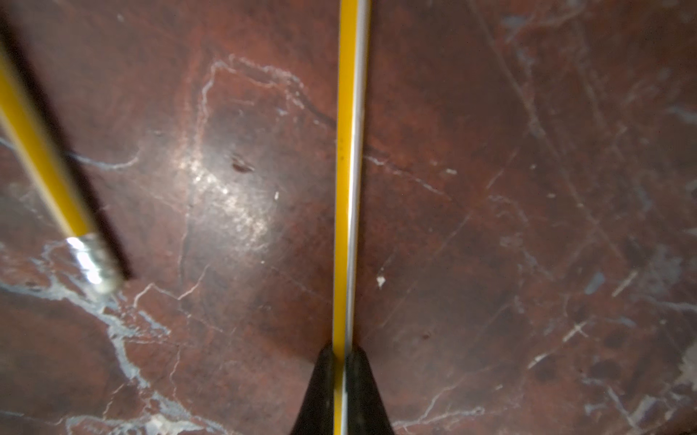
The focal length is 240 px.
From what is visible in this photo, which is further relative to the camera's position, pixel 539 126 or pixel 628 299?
pixel 628 299

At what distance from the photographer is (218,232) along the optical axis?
0.079m

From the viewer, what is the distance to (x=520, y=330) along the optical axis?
0.095m

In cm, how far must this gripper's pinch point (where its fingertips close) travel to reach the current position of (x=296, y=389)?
2.6

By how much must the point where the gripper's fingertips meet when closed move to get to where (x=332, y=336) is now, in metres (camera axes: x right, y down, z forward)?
(-0.004, -0.009, -0.003)

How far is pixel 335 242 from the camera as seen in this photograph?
0.081 metres

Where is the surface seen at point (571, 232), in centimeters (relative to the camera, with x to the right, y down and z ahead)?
(7.8, 0.4, 8.2)

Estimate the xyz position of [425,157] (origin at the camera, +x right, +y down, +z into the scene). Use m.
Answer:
(0.025, -0.017, 0.073)

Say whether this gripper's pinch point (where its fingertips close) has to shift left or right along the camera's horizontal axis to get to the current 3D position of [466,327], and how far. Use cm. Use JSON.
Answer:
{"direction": "right", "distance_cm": 4.8}

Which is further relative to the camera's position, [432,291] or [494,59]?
[432,291]

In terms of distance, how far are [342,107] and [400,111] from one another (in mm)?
16

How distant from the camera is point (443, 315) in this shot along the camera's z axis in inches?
3.61

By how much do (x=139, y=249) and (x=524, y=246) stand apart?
12.9cm

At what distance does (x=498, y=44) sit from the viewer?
0.064m

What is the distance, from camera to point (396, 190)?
3.00 inches

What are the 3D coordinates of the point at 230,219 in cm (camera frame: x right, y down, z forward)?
(-3.5, 0.0, 7.8)

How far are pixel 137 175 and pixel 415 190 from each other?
84 millimetres

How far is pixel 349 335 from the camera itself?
0.092 metres

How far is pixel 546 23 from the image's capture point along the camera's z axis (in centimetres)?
6.3

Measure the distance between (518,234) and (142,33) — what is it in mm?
122

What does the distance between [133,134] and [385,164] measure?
73 mm

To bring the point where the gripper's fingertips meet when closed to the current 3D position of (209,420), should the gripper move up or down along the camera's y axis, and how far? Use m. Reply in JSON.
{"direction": "down", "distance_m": 0.032}

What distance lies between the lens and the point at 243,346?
0.094m

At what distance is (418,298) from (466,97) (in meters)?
0.063
